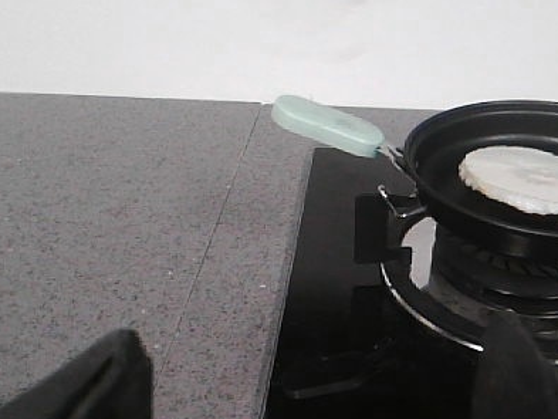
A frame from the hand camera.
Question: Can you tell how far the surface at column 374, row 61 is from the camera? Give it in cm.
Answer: 66.0 centimetres

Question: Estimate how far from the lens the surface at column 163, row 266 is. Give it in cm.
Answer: 46.4 centimetres

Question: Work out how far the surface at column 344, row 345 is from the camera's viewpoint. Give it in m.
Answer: 0.389 metres

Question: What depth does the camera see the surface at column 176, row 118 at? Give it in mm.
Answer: 665 millimetres

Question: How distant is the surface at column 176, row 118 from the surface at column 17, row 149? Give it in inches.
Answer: 5.5 inches

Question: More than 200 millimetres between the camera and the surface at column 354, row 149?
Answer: Yes

